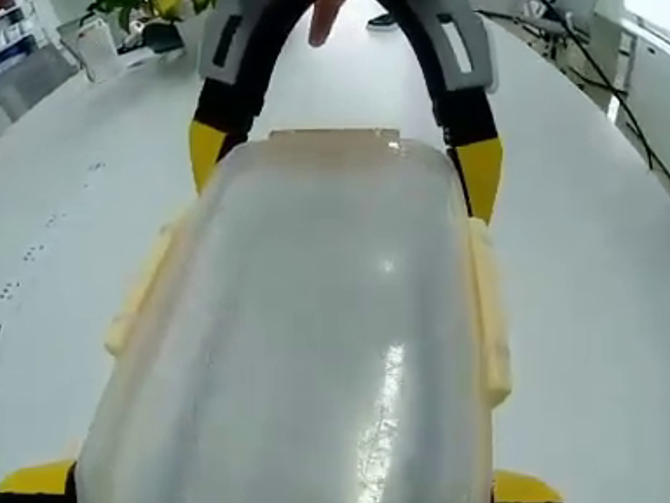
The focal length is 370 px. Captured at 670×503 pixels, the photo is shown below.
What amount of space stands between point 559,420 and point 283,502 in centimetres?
14.0

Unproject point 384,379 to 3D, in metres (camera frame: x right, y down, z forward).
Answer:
(0.013, 0.031, 0.086)

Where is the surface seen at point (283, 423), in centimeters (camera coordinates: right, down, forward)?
(-1.2, 4.1, 8.0)

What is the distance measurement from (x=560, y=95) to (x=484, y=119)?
0.38 meters

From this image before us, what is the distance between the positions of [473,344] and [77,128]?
592 mm

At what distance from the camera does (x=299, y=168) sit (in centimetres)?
14.5

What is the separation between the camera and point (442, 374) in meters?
0.09

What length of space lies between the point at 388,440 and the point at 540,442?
0.11 meters

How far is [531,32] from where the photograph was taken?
2.90 m

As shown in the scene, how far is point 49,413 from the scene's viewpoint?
0.485ft

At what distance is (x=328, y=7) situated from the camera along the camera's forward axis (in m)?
0.18

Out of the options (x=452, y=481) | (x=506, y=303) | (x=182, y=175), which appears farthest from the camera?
(x=182, y=175)

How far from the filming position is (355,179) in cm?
13.9

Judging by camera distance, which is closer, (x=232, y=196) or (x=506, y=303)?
(x=232, y=196)

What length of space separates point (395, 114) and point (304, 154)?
0.707 feet

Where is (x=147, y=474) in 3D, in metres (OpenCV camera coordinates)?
(-0.045, 0.054, 0.070)

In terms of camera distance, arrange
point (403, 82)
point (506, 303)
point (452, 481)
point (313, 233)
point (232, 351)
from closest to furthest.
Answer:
point (452, 481) < point (232, 351) < point (313, 233) < point (506, 303) < point (403, 82)

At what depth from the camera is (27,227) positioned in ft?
0.91

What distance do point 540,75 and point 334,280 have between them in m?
0.52

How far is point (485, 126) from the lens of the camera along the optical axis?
5.34 inches

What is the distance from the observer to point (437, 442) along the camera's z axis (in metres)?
0.08

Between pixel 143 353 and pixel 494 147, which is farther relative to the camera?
pixel 494 147

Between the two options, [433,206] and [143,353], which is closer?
[143,353]
